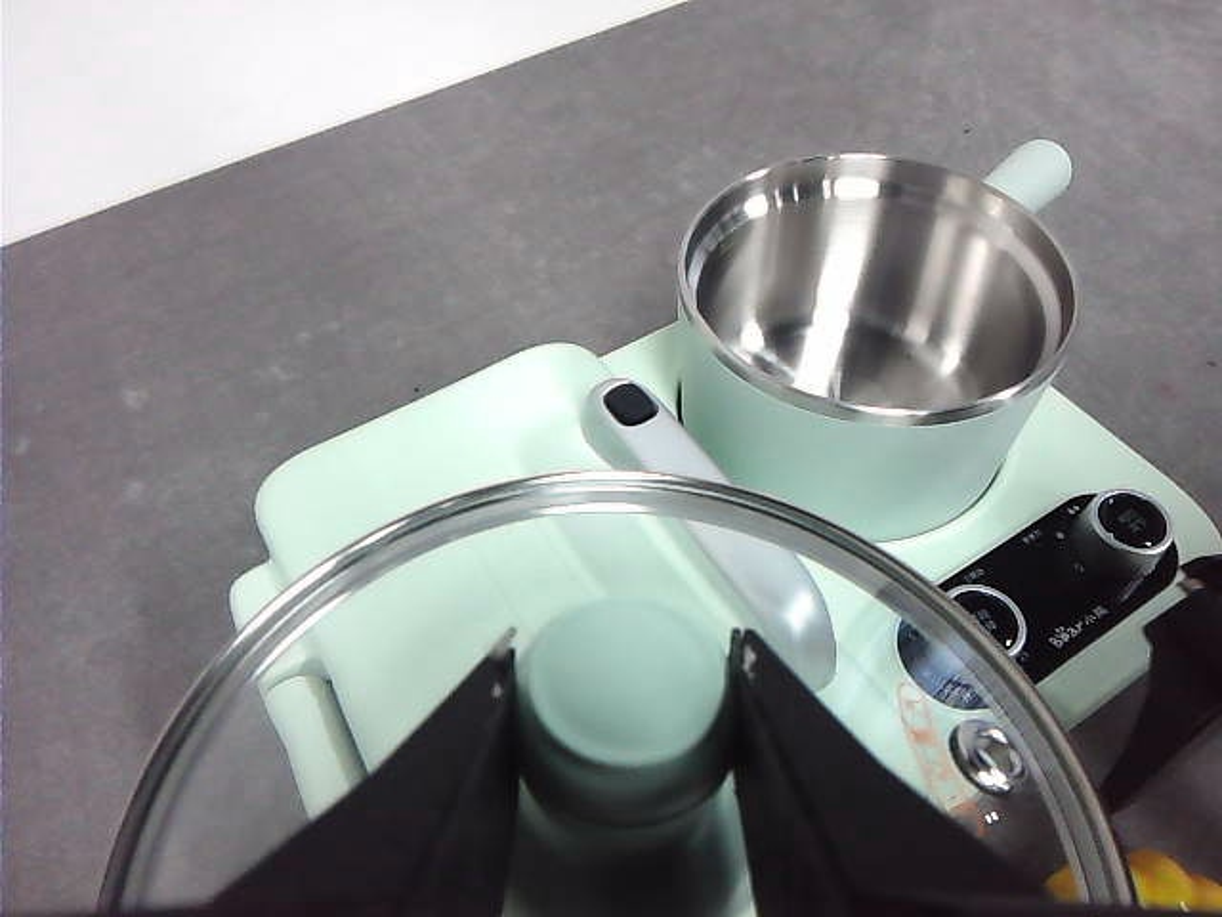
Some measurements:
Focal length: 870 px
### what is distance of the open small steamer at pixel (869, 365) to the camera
About 0.425 meters.

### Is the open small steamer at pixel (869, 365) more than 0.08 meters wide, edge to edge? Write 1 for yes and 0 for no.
1

